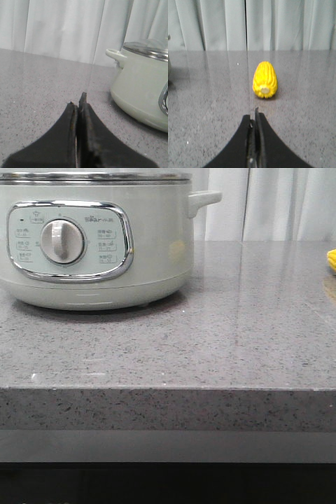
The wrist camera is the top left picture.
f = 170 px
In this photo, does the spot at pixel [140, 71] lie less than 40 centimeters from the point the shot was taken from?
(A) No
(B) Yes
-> (B)
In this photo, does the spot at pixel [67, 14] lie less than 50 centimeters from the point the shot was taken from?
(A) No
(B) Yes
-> (A)
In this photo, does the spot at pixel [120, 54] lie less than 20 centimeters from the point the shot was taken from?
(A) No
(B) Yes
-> (A)
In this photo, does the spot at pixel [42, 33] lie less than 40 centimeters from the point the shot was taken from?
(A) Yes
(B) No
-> (B)
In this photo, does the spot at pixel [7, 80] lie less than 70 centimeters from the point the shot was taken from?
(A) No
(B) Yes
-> (B)
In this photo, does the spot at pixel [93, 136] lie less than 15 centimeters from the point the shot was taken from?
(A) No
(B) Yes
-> (B)
